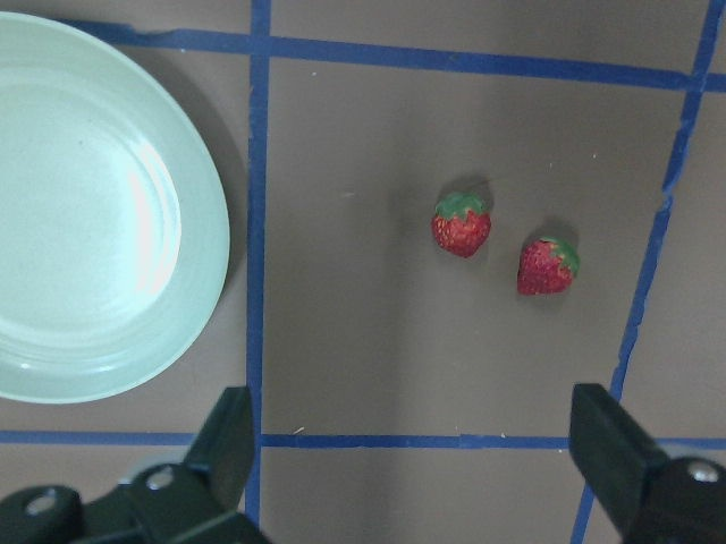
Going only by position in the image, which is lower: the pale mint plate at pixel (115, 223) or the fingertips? The fingertips
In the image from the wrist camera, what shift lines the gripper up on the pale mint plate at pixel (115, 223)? Left 0.15 metres, up 0.04 metres
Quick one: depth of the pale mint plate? 0.29 metres
